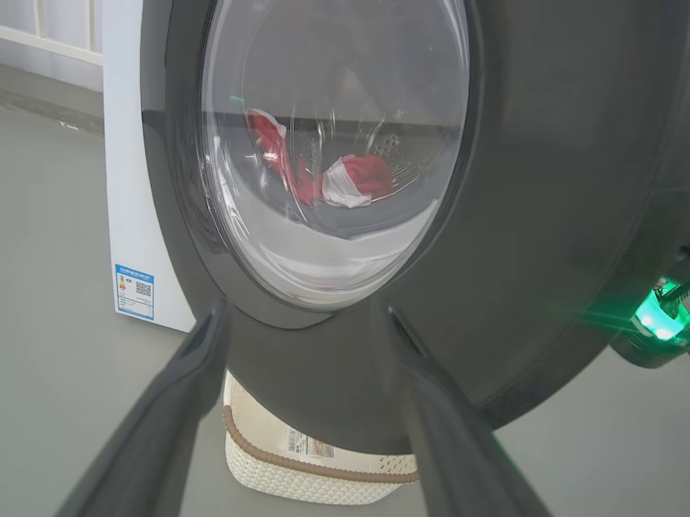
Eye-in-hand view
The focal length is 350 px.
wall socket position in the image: Not found.
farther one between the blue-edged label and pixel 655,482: pixel 655,482
